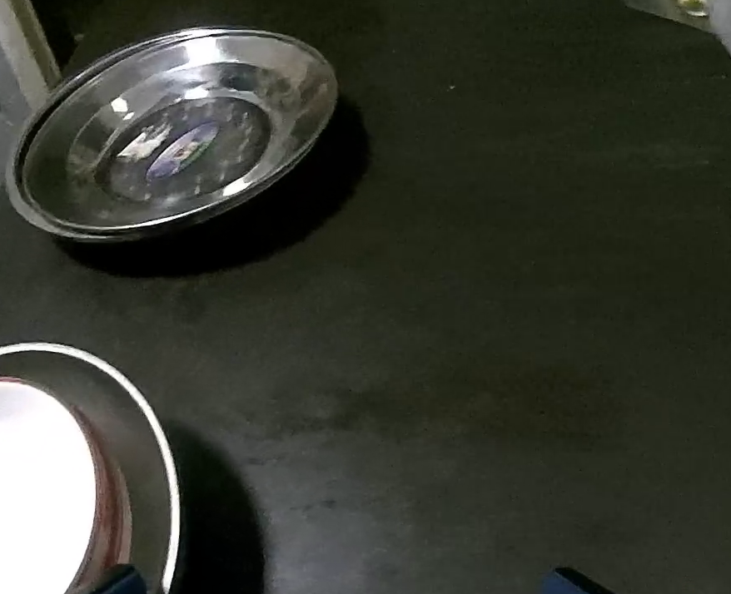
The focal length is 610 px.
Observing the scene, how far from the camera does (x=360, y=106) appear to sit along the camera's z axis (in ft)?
1.083

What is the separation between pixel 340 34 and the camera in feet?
1.238

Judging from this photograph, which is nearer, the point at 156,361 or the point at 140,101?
the point at 156,361

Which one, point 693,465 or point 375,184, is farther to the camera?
point 375,184

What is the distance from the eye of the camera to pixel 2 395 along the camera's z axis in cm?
16.4

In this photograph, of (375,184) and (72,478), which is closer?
(72,478)

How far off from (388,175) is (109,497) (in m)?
0.201

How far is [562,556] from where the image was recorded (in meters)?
0.192

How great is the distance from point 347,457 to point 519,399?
69mm

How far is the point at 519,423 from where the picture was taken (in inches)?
8.71

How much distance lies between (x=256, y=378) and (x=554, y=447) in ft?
0.377

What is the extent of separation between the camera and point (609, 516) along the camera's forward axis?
7.85 inches

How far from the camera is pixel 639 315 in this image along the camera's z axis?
249 mm

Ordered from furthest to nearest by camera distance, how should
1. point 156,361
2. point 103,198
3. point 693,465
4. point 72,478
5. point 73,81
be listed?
point 73,81, point 103,198, point 156,361, point 693,465, point 72,478

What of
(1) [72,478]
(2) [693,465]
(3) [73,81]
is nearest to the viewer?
(1) [72,478]

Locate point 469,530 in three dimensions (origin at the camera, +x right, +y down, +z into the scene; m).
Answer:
(0.036, 0.078, 0.198)

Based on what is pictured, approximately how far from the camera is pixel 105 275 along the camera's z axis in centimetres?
26.6

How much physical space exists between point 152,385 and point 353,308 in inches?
3.39

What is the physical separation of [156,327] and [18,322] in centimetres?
7.3

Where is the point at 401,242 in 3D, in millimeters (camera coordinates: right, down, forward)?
(16, -24, 271)

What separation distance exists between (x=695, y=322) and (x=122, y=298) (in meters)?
0.253

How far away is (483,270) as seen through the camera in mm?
262

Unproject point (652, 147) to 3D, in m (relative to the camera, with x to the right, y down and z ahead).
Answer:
(0.159, -0.090, 0.315)
